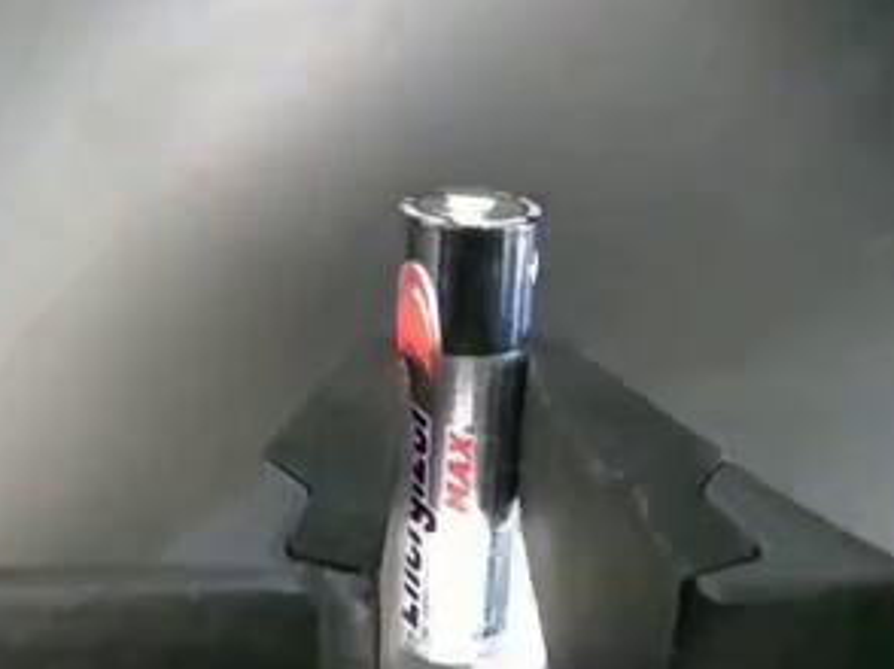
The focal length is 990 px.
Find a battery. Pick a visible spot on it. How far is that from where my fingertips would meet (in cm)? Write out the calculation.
Where the fingertips would meet: pixel (456, 385), depth ~ 11.0 cm
Battery: pixel (466, 278), depth ~ 9.4 cm
Forward = object depth - fingertip depth = 9.4 - 11.0 = -1.6 cm
Right of the fingertips ~ 0.0 cm
Down from the fingertips ~ -1.3 cm
Distance = sqrt(forward**2 + right**2 + down**2) = sqrt((-1.6)**2 + 0.0**2 + (-1.3)**2) = 2.1 cm
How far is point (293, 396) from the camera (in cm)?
17.4
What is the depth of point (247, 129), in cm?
17.2
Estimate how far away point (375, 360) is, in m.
0.095
